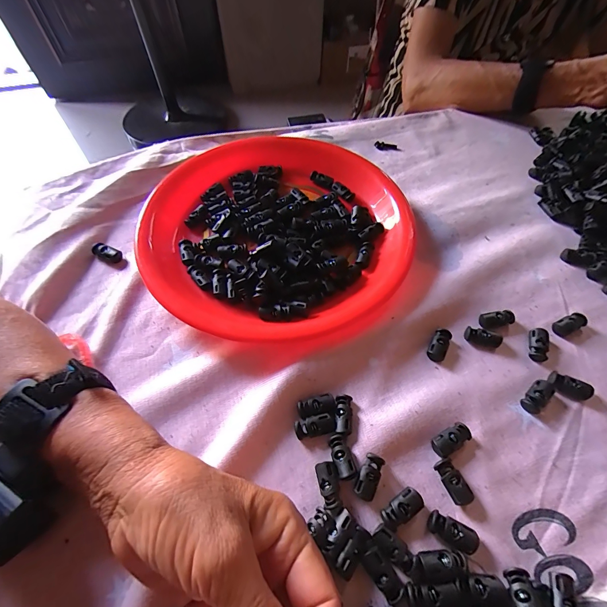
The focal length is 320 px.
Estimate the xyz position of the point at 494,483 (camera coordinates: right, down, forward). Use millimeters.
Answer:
(129, 121, 216)

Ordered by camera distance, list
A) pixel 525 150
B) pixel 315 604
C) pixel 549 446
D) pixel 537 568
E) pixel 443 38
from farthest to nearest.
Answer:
pixel 443 38 > pixel 525 150 > pixel 549 446 > pixel 537 568 > pixel 315 604

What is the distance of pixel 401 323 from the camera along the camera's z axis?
268 millimetres

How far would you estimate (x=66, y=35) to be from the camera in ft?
3.53

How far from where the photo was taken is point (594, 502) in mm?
212

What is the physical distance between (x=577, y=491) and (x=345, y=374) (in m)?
0.17

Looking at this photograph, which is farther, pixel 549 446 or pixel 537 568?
pixel 549 446

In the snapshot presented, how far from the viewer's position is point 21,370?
19.4 centimetres

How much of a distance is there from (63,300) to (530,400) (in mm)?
396

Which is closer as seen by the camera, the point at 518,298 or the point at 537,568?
the point at 537,568

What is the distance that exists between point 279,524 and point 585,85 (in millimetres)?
549

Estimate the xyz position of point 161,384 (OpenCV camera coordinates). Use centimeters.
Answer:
(-11.1, 6.3, 25.0)

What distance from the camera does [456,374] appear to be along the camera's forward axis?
0.839ft

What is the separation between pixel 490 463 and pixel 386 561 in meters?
0.10

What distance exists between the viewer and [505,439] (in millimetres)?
233

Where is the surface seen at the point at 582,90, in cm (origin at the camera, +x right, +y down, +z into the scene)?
(33.1, -25.3, 38.2)

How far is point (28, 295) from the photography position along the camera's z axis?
27.9cm

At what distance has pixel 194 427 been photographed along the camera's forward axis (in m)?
0.24

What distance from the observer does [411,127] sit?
432 mm

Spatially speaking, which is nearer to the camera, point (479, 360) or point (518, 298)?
point (479, 360)

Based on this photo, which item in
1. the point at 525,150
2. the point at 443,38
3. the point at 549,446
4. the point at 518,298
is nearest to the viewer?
the point at 549,446

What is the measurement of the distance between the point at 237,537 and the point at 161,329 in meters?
0.18

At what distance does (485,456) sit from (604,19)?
77.1 cm
